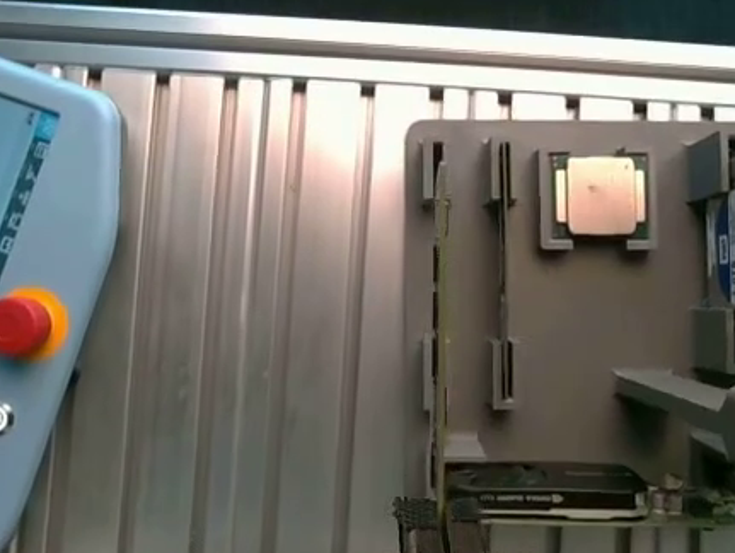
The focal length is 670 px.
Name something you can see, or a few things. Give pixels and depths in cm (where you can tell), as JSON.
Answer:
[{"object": "holder", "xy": [578, 354], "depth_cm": 36.8}, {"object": "processor", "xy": [602, 197], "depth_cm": 35.7}, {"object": "ram", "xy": [442, 320]}]

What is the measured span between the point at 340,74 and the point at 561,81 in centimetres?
13.0

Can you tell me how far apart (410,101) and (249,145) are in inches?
3.78

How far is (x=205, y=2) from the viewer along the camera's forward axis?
1257 millimetres

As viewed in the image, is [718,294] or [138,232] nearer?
[718,294]

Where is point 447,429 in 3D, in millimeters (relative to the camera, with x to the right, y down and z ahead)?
(44, 83, 368)

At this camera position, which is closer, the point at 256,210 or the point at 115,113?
the point at 115,113

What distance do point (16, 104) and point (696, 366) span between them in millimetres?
391

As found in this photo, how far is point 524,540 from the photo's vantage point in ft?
1.23

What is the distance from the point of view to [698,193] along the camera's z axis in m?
0.36

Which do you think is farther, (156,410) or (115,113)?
(156,410)

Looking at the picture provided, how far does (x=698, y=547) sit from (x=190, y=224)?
34.3cm

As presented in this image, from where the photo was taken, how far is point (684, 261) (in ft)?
1.21

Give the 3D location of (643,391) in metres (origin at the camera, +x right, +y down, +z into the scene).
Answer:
(0.138, 0.057, 0.328)

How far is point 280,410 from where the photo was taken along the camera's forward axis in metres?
0.38

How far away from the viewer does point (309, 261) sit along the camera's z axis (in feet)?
1.26

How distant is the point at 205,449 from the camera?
38.2 cm

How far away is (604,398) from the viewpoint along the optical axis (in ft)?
1.20
